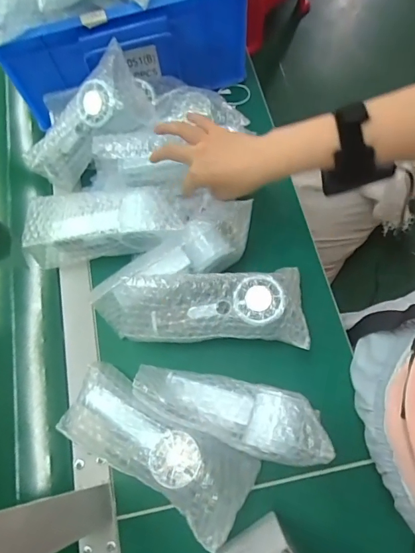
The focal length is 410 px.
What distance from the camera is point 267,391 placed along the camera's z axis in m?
0.426

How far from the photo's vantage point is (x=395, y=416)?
1.141ft

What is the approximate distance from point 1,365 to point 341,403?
63.6 cm

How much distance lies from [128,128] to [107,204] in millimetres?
101

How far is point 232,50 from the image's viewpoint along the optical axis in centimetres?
59.7

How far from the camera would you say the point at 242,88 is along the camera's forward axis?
0.648 meters

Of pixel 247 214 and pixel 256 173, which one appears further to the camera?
pixel 247 214

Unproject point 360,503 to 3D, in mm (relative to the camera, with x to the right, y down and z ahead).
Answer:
(160, 237, 433)

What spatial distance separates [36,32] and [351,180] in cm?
40.6

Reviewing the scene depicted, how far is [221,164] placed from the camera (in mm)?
427

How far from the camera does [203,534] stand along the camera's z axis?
0.383m

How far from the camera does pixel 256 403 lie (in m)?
0.416

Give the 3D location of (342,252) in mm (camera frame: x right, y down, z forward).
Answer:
(390, -68, 1199)

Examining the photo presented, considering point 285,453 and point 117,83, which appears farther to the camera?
point 117,83

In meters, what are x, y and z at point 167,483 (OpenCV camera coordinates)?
(-0.039, 0.199, 0.399)

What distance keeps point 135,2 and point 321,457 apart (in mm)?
542

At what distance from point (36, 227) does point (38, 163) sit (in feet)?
0.313

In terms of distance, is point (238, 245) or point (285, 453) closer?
point (285, 453)

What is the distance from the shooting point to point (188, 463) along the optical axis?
403 mm

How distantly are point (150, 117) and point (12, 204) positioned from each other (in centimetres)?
24.9

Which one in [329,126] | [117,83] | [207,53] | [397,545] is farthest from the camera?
[207,53]

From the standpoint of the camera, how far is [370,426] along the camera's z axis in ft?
1.286

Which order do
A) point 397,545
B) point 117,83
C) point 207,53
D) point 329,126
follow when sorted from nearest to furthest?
point 329,126, point 397,545, point 117,83, point 207,53
